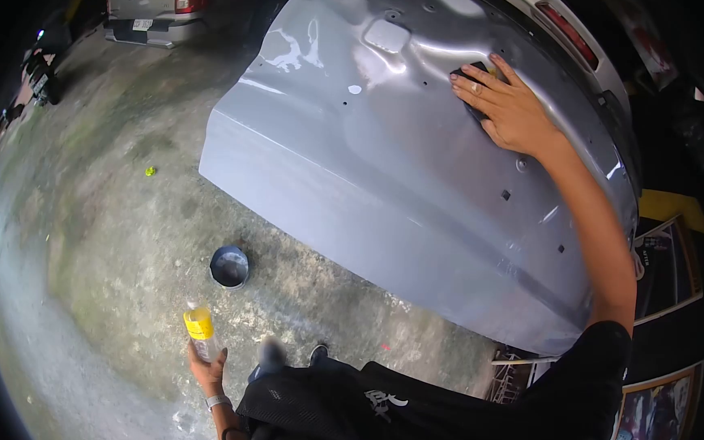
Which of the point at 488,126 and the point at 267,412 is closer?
the point at 267,412

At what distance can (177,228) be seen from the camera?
4.370 ft

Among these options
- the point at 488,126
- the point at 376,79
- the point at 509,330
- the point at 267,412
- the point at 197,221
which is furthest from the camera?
the point at 197,221

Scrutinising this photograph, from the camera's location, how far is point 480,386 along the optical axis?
1.616 metres

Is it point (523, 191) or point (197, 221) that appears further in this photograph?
point (197, 221)

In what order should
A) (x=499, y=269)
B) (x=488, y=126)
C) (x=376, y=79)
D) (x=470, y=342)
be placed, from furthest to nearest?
1. (x=470, y=342)
2. (x=499, y=269)
3. (x=376, y=79)
4. (x=488, y=126)

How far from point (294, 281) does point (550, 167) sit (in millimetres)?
1464

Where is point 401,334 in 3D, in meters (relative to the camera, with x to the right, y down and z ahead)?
(0.344, 0.796, 1.593)

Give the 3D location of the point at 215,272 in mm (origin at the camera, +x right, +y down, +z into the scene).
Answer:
(-744, 271, 1193)

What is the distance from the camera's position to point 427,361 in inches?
61.90

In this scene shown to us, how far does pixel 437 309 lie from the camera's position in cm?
45.3

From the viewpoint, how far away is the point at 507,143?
11.83 inches

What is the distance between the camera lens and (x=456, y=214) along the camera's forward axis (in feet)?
1.249

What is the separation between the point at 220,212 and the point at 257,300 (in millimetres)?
624

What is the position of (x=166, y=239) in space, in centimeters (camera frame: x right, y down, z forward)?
(-119.1, 9.9, 128.2)

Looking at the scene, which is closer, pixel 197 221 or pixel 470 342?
pixel 197 221

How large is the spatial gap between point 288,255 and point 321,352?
0.636 meters

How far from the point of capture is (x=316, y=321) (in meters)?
1.430

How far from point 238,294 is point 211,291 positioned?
0.175m

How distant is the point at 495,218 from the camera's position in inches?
15.01

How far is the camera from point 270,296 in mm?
1396

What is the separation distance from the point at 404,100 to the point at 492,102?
137mm

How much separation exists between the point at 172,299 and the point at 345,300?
1113 mm
